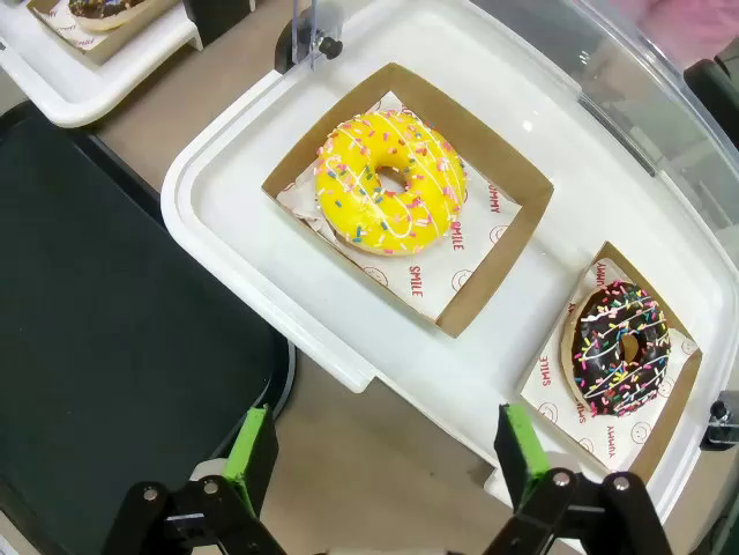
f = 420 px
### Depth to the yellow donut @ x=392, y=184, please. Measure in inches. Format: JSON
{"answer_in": 10.0}

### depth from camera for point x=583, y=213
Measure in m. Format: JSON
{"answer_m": 0.293}

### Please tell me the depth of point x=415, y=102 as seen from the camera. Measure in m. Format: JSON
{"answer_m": 0.269}

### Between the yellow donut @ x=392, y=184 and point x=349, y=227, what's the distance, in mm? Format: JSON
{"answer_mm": 45}

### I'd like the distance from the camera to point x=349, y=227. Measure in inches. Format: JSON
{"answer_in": 9.2}

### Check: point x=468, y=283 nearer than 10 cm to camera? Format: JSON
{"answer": false}

